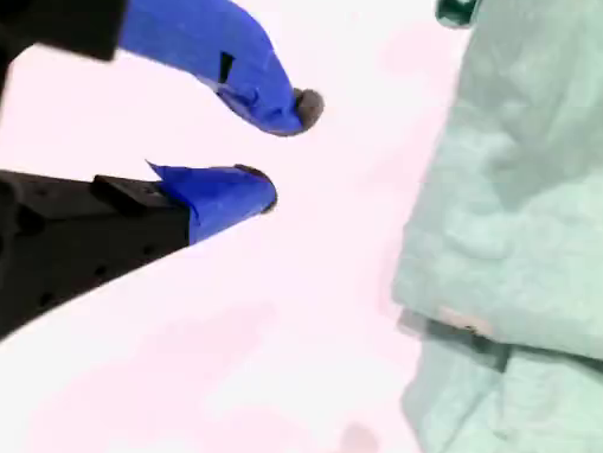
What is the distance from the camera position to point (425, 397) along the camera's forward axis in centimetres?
18.4

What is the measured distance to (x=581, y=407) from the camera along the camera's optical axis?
0.154 m

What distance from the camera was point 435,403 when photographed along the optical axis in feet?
0.593

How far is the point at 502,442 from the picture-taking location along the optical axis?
16.2 centimetres

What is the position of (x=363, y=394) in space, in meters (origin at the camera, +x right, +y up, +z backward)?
(0.024, -0.071, -0.200)

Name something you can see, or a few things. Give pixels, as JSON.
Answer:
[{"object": "t-shirt", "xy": [547, 173]}]

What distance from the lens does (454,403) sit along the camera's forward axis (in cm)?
17.7

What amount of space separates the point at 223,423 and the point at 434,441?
3.97 inches

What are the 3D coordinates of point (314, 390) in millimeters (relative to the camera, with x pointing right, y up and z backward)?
(6, -74, -214)

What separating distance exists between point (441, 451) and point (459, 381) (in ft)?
0.082

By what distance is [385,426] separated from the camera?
0.189m

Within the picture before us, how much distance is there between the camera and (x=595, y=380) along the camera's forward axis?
0.512 feet

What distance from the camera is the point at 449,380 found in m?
0.182
